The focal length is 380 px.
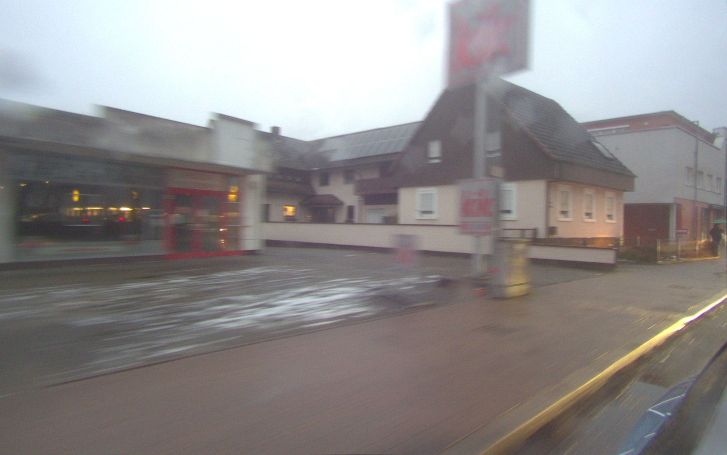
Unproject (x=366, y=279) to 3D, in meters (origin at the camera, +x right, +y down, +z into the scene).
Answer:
(0.18, 1.30, 9.04)

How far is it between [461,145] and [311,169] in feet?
48.6

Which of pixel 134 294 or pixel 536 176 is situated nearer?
pixel 134 294

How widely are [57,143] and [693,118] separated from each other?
41127 mm

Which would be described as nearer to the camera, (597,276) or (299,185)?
(597,276)

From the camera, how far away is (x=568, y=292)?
7819mm

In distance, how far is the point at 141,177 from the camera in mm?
16528

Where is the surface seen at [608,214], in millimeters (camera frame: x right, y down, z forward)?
(13233, -435, 19909)

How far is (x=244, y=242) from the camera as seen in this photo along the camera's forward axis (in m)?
14.7

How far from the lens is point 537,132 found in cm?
1662

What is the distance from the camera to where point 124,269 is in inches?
415

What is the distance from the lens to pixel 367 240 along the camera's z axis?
730 inches

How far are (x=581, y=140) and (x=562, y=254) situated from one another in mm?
9631

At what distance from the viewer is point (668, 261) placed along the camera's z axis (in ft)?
46.2

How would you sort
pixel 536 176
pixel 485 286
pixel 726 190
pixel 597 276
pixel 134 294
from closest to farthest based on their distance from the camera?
pixel 134 294
pixel 485 286
pixel 597 276
pixel 536 176
pixel 726 190

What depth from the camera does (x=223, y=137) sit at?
1221 centimetres

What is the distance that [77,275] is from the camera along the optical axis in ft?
30.1

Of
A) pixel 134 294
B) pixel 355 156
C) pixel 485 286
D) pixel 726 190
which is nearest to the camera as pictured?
pixel 134 294

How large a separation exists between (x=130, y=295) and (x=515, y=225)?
15.4 m

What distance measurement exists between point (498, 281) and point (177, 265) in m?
9.35

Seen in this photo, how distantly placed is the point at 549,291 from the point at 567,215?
1149cm

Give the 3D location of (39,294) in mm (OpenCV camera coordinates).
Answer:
(-5854, 1260, 6890)

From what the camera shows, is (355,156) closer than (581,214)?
No
